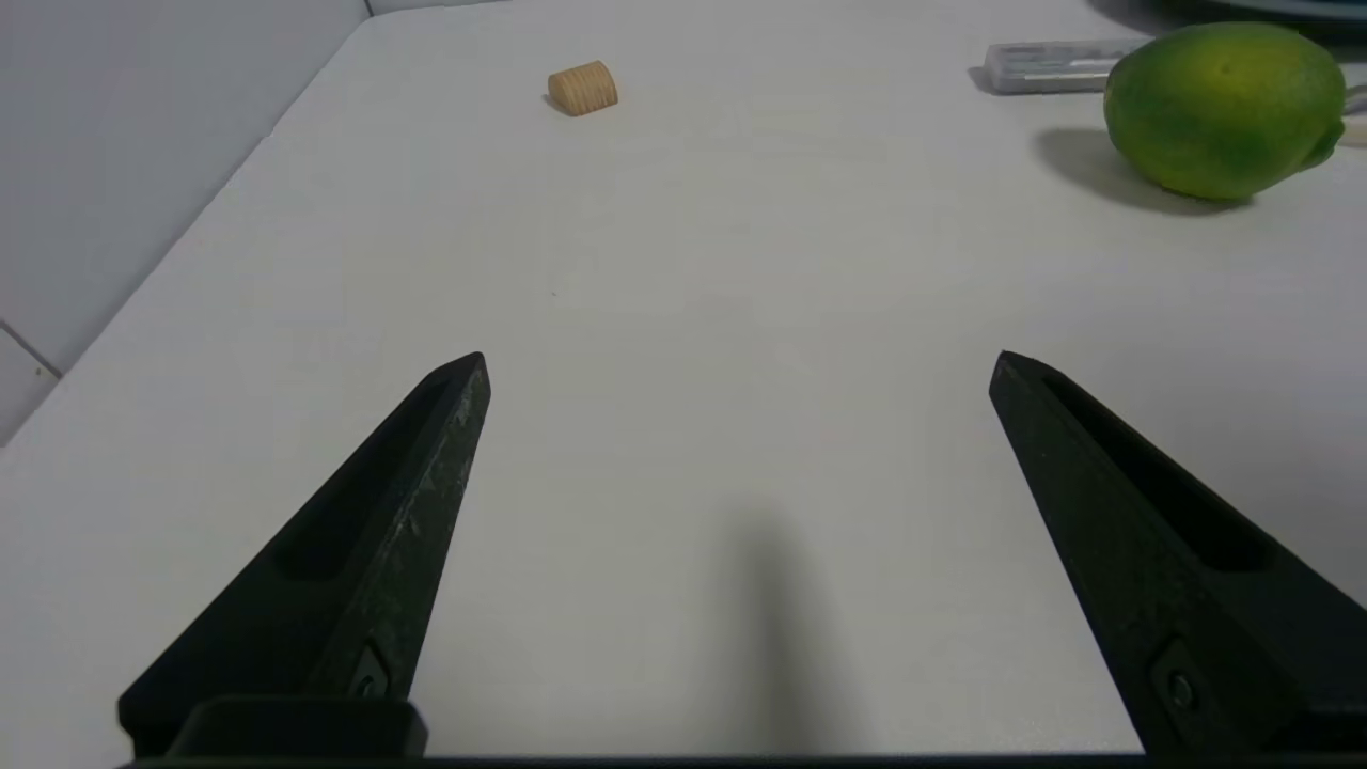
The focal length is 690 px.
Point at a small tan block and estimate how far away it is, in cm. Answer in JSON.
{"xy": [581, 87], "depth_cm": 39.2}
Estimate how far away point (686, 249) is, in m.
0.30
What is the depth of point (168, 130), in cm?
35.2
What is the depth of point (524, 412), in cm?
24.4
